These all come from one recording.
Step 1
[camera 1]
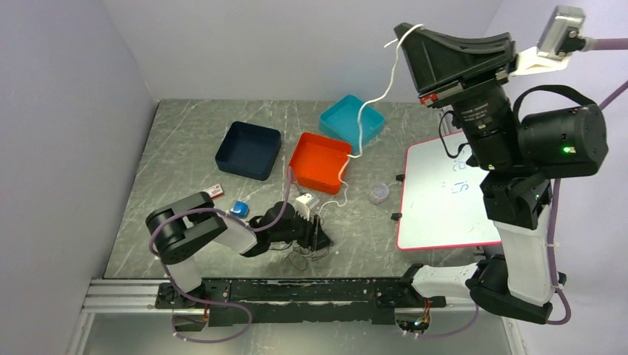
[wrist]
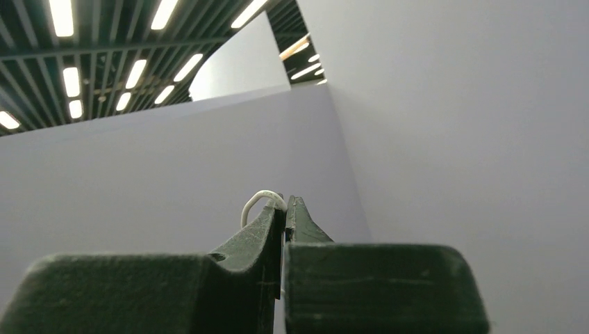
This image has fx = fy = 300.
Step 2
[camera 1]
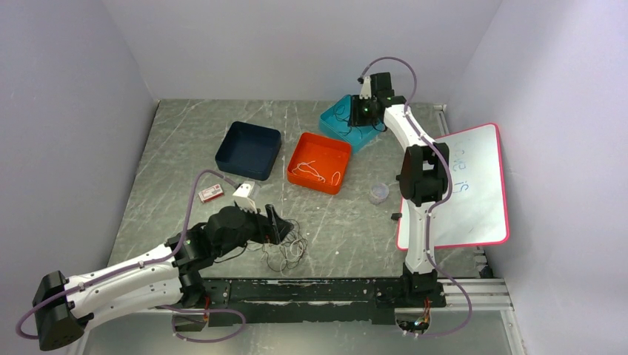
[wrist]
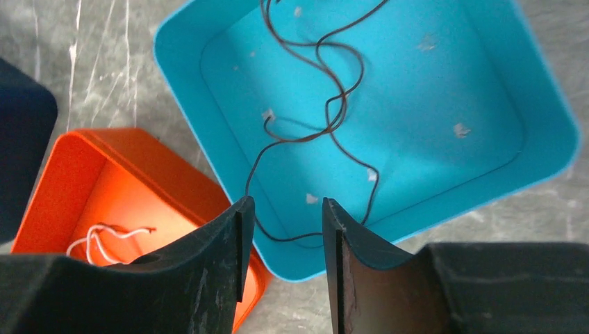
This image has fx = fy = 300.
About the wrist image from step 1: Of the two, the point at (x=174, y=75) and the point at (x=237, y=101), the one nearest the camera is the point at (x=237, y=101).
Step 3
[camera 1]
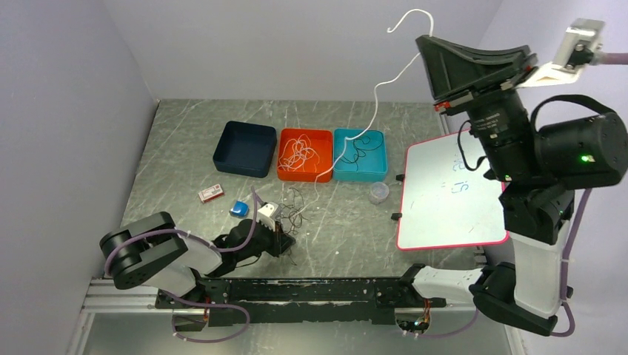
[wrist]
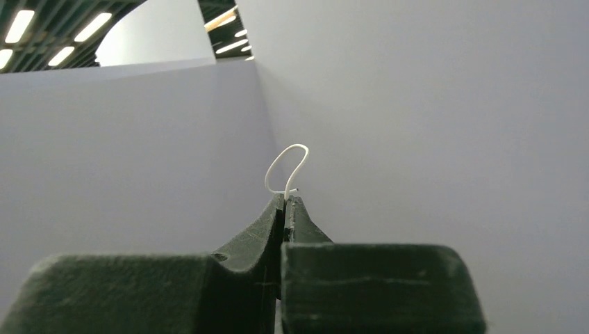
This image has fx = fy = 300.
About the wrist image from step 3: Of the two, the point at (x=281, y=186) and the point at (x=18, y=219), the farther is the point at (x=281, y=186).
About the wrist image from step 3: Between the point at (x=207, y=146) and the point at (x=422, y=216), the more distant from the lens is the point at (x=207, y=146).
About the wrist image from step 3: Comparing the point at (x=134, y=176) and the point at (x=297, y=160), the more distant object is the point at (x=297, y=160).
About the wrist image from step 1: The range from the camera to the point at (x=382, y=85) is 87.0 centimetres.
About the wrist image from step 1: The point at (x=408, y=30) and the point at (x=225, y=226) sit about 70.7 centimetres from each other.
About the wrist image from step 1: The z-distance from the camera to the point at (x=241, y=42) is 129.8 centimetres.
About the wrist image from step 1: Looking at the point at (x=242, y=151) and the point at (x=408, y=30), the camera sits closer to the point at (x=408, y=30).
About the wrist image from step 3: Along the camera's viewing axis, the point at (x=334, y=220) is 101.9 centimetres out.
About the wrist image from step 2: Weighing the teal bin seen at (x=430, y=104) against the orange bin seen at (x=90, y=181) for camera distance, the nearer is the teal bin.
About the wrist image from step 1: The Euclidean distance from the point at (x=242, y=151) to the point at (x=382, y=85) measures 44.8 centimetres.
